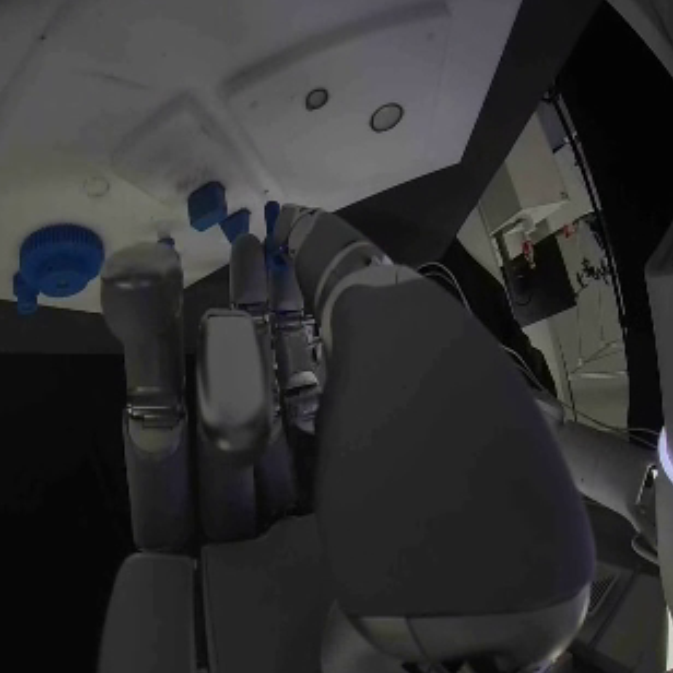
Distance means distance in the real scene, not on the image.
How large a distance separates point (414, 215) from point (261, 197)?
21.2cm

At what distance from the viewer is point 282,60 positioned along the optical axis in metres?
0.107

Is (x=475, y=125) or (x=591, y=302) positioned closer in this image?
(x=475, y=125)

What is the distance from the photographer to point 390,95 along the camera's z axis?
0.471 ft

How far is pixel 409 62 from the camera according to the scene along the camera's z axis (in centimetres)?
12.4

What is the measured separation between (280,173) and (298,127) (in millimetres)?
38

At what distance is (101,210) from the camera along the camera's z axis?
0.136m

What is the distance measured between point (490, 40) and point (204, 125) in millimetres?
162

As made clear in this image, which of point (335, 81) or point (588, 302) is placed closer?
point (335, 81)

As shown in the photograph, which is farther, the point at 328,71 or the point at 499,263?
the point at 499,263

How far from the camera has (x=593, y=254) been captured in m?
2.140

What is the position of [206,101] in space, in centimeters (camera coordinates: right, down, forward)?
(-6.1, -8.6, 11.2)

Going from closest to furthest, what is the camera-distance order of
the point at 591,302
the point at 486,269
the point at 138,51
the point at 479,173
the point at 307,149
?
the point at 138,51, the point at 307,149, the point at 479,173, the point at 486,269, the point at 591,302

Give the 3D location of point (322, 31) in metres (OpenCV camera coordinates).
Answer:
(-0.007, -0.103, 0.099)

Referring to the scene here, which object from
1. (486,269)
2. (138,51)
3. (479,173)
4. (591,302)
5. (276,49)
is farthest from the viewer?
(591,302)

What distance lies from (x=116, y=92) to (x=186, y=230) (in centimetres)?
11.0

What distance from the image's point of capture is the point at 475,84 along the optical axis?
0.510 ft

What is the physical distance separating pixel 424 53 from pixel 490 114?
10.9 centimetres

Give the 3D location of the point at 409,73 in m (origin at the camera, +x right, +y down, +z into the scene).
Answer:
(0.038, -0.113, 0.131)

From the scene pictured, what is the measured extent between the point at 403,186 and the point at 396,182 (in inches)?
0.75

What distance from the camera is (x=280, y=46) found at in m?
0.101

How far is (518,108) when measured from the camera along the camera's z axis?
0.191m

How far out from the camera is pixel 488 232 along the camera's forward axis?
49.38 inches
